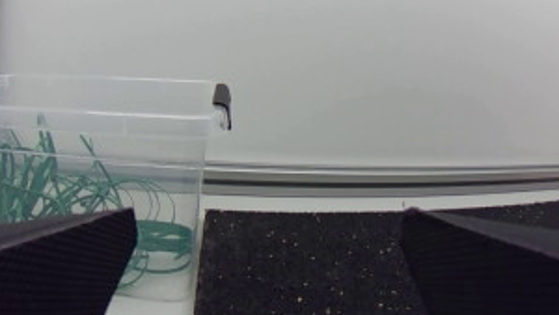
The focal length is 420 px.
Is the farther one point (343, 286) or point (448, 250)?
point (343, 286)

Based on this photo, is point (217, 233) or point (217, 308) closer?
point (217, 308)

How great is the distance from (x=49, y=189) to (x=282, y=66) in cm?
39.4

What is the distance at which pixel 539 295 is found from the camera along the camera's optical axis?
0.054 metres

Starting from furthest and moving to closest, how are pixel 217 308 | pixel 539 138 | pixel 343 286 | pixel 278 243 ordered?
pixel 539 138, pixel 278 243, pixel 343 286, pixel 217 308

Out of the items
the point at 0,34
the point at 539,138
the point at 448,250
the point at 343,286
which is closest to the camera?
the point at 448,250

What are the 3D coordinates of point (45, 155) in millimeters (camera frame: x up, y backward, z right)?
(-3, -293, -181)

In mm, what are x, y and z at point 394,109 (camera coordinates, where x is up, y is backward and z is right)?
(74, -651, 182)

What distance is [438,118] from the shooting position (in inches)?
26.21

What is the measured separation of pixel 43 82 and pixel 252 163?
12.94 inches

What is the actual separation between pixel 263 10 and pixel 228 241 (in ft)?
1.086

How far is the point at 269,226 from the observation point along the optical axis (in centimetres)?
49.7

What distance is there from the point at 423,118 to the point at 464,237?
0.622 m

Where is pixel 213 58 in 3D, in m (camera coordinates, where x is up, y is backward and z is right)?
(0.142, -0.595, -0.096)

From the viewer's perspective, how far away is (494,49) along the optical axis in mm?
639

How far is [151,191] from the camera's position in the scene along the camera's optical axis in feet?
1.035

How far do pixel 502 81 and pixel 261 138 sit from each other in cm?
43.0

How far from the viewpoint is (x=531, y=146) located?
2.323ft

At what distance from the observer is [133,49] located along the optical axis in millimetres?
577

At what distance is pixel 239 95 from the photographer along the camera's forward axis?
0.618 m

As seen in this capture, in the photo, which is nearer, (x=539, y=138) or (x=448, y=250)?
(x=448, y=250)

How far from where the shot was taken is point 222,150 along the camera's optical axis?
64.1 centimetres

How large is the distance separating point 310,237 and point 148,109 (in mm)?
234
